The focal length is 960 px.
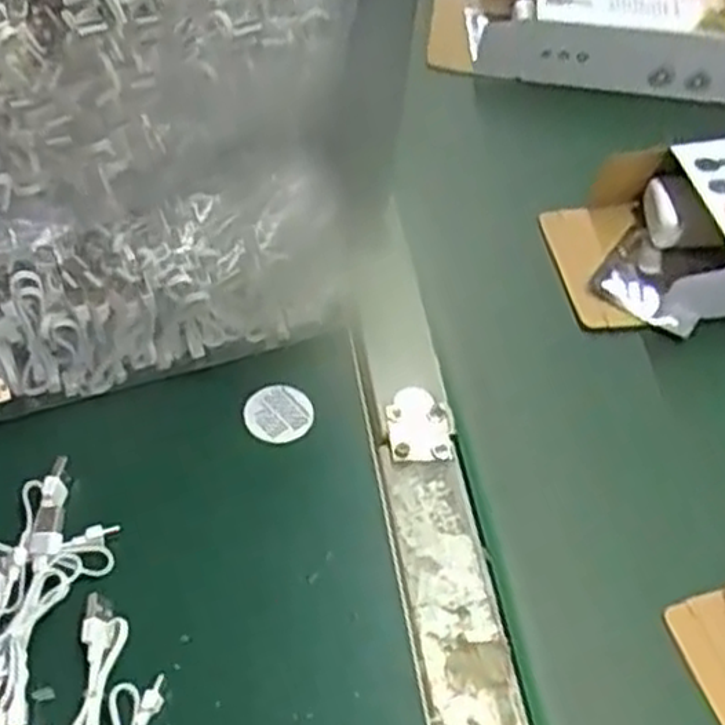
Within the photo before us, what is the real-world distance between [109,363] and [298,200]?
123mm

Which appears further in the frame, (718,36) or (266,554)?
(718,36)

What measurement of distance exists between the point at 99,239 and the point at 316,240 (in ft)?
0.323

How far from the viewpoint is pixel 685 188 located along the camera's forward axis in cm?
56.7

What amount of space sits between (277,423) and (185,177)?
5.02 inches

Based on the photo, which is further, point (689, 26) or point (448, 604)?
point (689, 26)

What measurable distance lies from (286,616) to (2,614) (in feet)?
0.400

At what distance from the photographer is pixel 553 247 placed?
57.8 centimetres

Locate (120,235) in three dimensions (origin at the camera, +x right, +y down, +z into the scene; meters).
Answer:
(-0.109, -0.057, 0.430)

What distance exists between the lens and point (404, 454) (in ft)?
1.566

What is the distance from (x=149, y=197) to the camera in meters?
0.434

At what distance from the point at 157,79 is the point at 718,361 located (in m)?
0.336

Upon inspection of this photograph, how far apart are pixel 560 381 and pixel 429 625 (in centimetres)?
18.2

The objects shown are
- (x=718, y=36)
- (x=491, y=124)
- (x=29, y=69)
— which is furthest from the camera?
(x=491, y=124)

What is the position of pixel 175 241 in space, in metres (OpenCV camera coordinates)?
(-0.085, -0.054, 0.434)

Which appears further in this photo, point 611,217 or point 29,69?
point 611,217

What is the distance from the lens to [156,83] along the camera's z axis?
0.415m

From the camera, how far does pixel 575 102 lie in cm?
69.0

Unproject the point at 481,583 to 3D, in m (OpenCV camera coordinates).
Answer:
(0.055, 0.102, 0.441)

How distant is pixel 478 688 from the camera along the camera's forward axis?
40.8 centimetres

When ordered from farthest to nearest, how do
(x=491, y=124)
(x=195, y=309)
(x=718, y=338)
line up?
(x=491, y=124) > (x=718, y=338) > (x=195, y=309)

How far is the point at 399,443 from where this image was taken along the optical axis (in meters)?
0.481

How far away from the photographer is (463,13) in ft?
2.302
